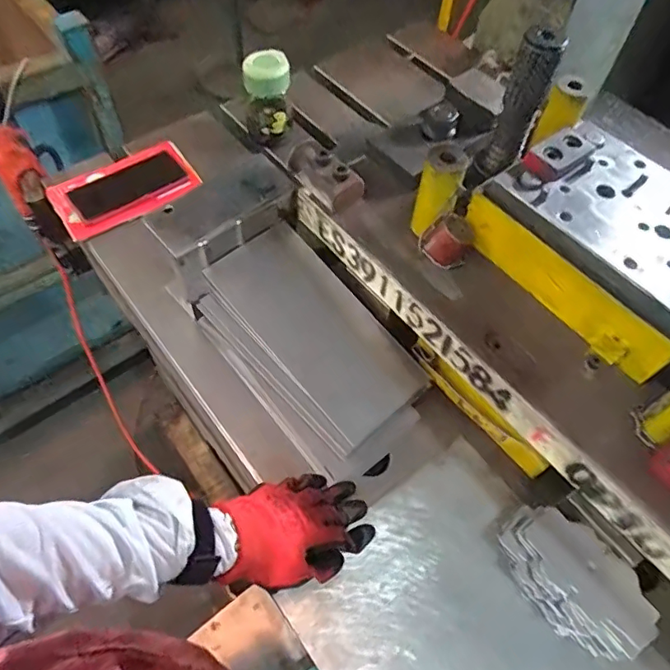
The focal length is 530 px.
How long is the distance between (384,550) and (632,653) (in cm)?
22.1

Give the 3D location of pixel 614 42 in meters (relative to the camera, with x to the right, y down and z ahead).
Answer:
(0.545, -0.571, 1.029)

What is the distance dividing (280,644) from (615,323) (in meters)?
1.076

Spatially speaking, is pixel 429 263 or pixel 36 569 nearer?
pixel 36 569

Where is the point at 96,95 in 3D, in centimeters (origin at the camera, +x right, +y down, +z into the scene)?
(-42.7, -43.0, 94.4)

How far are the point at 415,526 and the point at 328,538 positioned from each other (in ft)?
0.366

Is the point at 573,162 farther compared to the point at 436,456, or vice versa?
the point at 436,456

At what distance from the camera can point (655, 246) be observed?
470mm

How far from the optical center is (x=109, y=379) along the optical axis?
172.9 centimetres

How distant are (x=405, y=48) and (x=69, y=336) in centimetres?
108.4

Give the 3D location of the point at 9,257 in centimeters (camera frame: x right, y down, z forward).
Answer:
(-69.3, -16.6, 112.3)

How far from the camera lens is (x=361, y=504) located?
54.4 cm

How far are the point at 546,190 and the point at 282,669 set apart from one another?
1.164 m

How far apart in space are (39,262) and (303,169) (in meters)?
0.833

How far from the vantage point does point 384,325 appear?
0.627 meters

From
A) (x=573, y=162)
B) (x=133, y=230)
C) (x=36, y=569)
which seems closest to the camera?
(x=36, y=569)

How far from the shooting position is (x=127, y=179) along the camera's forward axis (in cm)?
79.3

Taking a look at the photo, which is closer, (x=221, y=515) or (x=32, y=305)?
(x=221, y=515)

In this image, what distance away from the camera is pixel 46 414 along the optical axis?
153.2 centimetres

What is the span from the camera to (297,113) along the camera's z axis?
0.817 meters

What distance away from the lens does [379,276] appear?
57.5 cm

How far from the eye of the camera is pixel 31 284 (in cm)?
119.0

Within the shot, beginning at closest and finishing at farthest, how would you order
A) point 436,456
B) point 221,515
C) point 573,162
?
point 221,515
point 573,162
point 436,456
